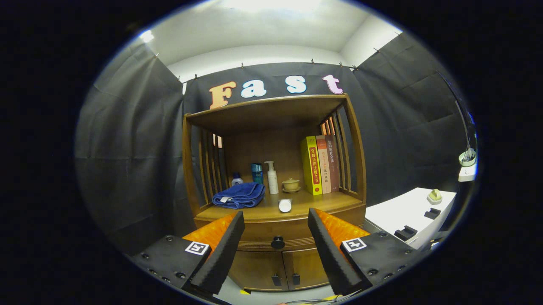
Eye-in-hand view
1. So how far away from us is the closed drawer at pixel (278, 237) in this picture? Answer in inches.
Roughly 12.8 in
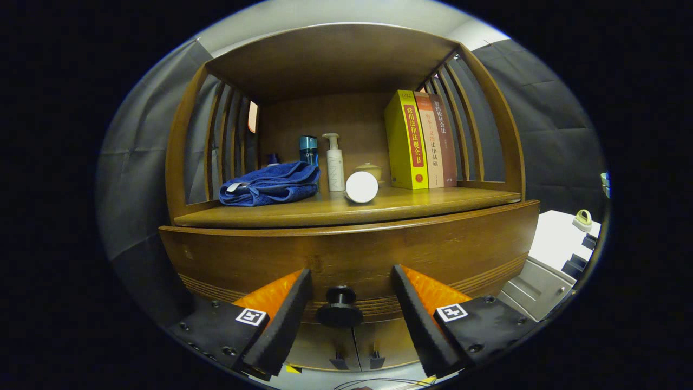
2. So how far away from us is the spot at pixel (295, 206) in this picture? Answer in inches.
Roughly 9.2 in
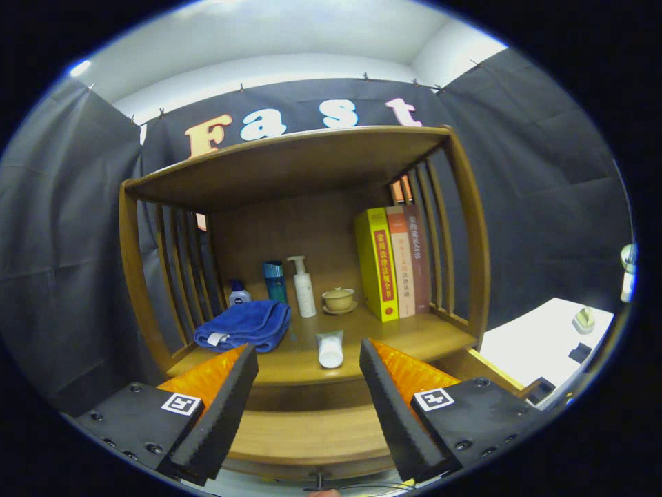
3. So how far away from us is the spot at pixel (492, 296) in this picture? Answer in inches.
Roughly 38.9 in
